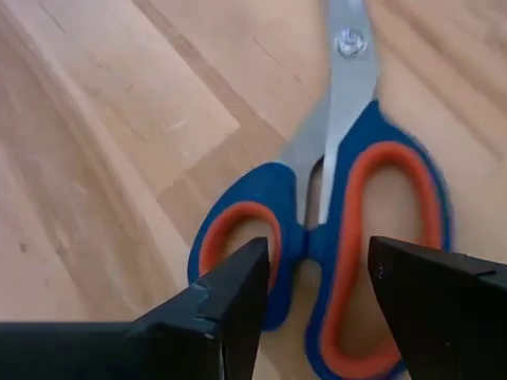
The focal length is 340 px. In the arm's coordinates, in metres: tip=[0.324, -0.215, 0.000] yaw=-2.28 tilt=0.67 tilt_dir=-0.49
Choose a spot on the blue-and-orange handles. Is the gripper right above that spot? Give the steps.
Blue-and-orange handles: pixel (322, 248)
Going straight down, the gripper lands at: (326, 252)
Error right in the image ≈ -0.001 m
Error up in the image ≈ -0.001 m
Image right, in the arm's axes = (cos(yaw), sin(yaw)) = (cos(-2.28), sin(-2.28)) = (-0.651, -0.759)
Image up, in the arm's axes = (-sin(yaw), cos(yaw)) = (0.759, -0.651)
Move = error right * image right + error up * image up = -0.001 * (-0.651, -0.759) + (-0.001) * (0.759, -0.651) = (0.000, 0.001) m
Target = tip + move = (0.324, -0.215) + (0.000, 0.001) = (0.324, -0.214) m
Distance to move = sqrt(0.000^2 + 0.001^2) = 0.001 m
Lined up (within 0.02 m)? 0.001 < 0.02, so yes
